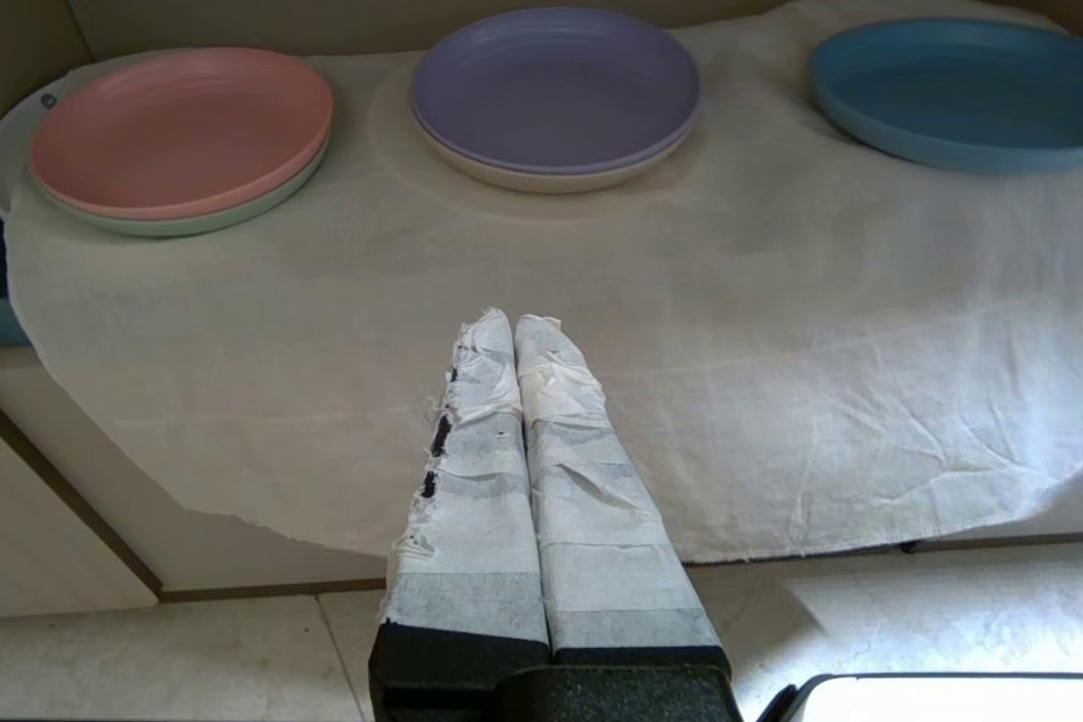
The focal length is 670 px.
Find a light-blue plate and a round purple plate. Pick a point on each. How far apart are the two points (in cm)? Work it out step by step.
Light-blue plate: at (978, 96), depth ≈ 46.8 cm
Round purple plate: at (553, 91), depth ≈ 48.9 cm
Gap across the image ≈ 29.7 cm
Depth gap = 48.9 - 46.8 = 2.1 cm
Straight-line distance = sqrt(gap across the image^2 + depth gap^2) = sqrt(29.7^2 + 2.1^2) = 29.8 cm
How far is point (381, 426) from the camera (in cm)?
42.5
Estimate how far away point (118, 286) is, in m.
0.41
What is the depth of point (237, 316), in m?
0.41
